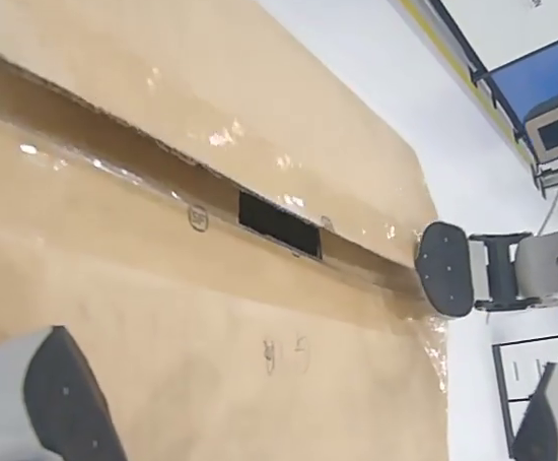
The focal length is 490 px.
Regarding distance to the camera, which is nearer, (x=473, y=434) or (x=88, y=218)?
(x=88, y=218)

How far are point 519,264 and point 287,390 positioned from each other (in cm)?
18.6

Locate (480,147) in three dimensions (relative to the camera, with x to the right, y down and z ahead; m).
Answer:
(1.396, -0.567, 3.493)

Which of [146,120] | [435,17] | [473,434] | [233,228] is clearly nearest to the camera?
[146,120]

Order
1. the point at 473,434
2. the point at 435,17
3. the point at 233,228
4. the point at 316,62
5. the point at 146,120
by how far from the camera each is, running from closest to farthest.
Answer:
the point at 146,120
the point at 233,228
the point at 316,62
the point at 473,434
the point at 435,17

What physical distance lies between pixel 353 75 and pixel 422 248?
2.010 m

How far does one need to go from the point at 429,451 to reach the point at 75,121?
0.265m

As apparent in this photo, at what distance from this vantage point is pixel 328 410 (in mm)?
208

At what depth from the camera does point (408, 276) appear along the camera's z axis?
29.5cm

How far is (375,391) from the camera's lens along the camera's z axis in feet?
0.798

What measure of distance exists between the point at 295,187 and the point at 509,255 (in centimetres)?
16.5

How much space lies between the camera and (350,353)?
23.1cm

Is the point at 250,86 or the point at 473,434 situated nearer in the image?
the point at 250,86

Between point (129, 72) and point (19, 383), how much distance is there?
10.8 cm

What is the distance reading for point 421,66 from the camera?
286.0cm

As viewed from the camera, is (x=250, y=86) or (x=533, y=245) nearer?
(x=250, y=86)

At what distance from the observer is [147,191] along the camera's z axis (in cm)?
16.5

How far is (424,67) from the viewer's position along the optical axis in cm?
288.1

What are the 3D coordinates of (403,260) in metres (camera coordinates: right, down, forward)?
(0.070, 0.016, 0.273)

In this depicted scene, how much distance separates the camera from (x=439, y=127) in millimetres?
2916

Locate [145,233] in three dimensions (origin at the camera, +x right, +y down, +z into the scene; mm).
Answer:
(-42, 1, 159)

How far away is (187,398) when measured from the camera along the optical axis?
0.493ft

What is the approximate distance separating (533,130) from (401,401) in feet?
0.648
